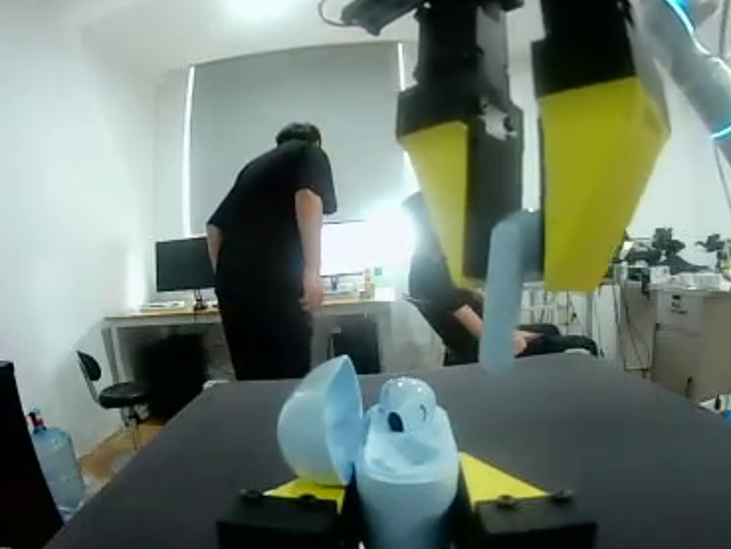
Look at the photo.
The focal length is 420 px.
Euclidean distance the blue earbud located at (506, 288) to the surface at (678, 207): 11.3ft.
the open earbud case located at (403, 458)/the surface at (274, 333) farther from lens: The surface at (274, 333).
farther of the surface at (619, 314) and the blue earbud located at (506, 288): The surface at (619, 314).
the surface at (175, 458) depth from viewpoint: 1.3ft.
the surface at (173, 341) z distance from camera: 8.0ft.
the surface at (678, 207) z-depth: 8.3ft.
sensor-to-surface at (490, 458) distance: 1.2ft.
